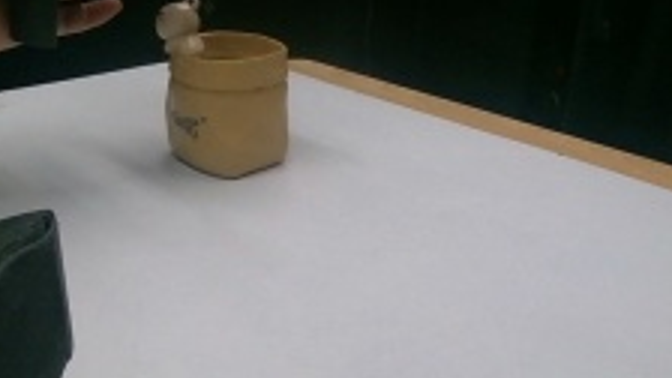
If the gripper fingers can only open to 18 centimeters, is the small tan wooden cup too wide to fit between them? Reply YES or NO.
NO
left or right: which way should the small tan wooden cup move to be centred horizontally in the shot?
right
